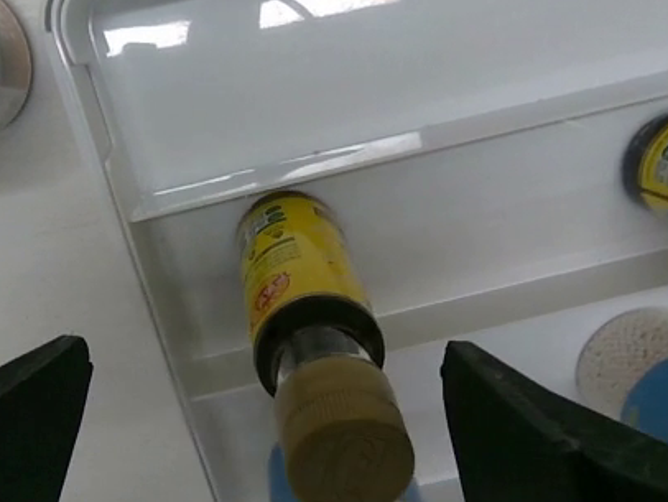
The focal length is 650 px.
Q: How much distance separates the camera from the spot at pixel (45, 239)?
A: 0.270 meters.
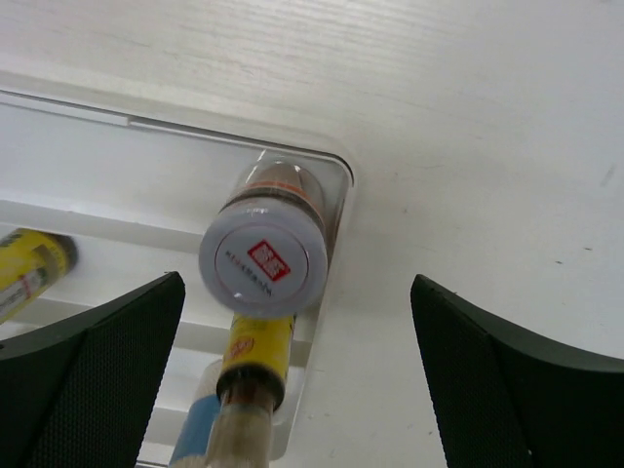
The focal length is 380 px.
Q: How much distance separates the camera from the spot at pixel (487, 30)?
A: 0.227 meters.
